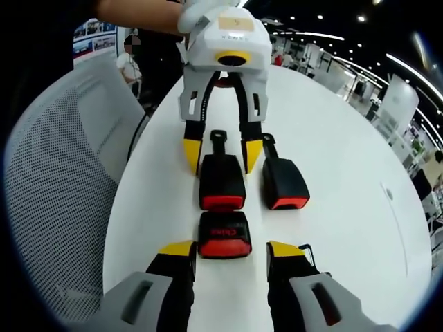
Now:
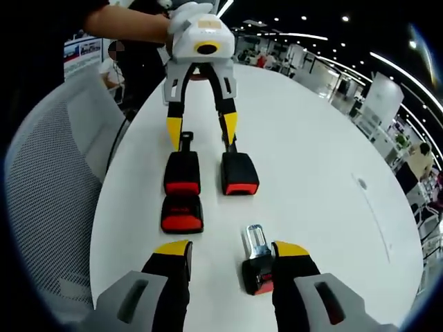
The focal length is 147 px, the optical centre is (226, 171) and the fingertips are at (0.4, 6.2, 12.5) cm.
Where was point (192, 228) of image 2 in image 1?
[239, 254]
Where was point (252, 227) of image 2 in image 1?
[302, 248]
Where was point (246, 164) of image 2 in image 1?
[294, 174]
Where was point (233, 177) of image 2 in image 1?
[282, 190]
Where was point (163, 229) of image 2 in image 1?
[202, 255]
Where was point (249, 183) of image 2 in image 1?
[300, 197]
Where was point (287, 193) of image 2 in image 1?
[331, 206]
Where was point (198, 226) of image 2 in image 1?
[246, 251]
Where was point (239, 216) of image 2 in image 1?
[286, 234]
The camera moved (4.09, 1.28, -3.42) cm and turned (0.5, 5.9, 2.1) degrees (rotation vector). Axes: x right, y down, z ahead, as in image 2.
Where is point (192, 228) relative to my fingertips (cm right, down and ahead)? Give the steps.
In image 1: (239, 254)
Lens distortion: too large to triangulate
Estimated depth ≈ 16.0 cm
Right of the camera ≈ -3.9 cm
Down from the camera ≈ 6.6 cm
From the fingertips = (right, down, depth) − fingertips = (-3.9, 6.6, 16.0) − (0.4, 6.2, 12.5) = (-4.3, 0.4, 3.5) cm
Between the fingers? no
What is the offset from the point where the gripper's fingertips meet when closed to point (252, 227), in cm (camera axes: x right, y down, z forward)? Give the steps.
In image 1: (302, 248)
Lens distortion: too large to triangulate
Estimated depth ≈ 18.5 cm
Right of the camera ≈ 3.6 cm
Down from the camera ≈ 7.5 cm
From the fingertips = (right, down, depth) − fingertips = (3.6, 7.5, 18.5) − (0.4, 6.2, 12.5) = (3.2, 1.3, 6.0) cm
Between the fingers? no
